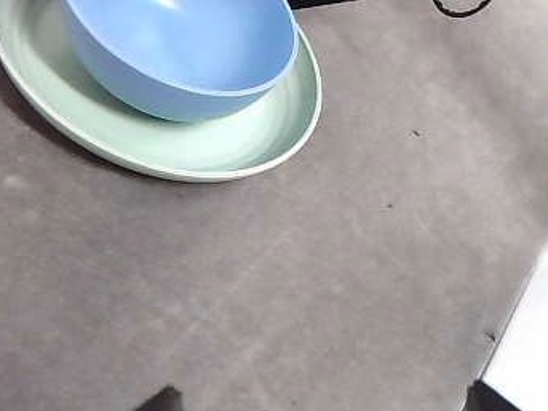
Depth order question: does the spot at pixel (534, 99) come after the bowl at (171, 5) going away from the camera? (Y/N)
Y.
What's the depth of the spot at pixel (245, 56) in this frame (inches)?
18.3 inches.
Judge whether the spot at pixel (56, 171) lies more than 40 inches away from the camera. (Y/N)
N.
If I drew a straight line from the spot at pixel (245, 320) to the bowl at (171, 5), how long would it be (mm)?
217 millimeters.
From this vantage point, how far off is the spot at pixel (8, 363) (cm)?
32.4 centimeters.
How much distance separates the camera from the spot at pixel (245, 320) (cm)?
38.6 centimeters.
